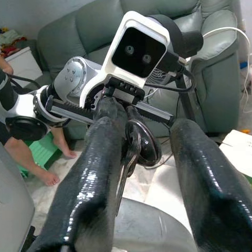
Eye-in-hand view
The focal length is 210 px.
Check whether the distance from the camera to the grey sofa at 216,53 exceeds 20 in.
Yes.

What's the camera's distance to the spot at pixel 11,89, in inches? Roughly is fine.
It's 13 in away.

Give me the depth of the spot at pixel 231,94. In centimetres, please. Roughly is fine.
The camera is 88 cm from the spot at pixel 231,94.

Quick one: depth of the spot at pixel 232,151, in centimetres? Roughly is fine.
It's roughly 84 cm from the lens.

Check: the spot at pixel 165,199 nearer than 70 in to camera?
Yes.

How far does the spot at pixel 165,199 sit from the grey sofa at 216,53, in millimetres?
Approximately 669 mm.

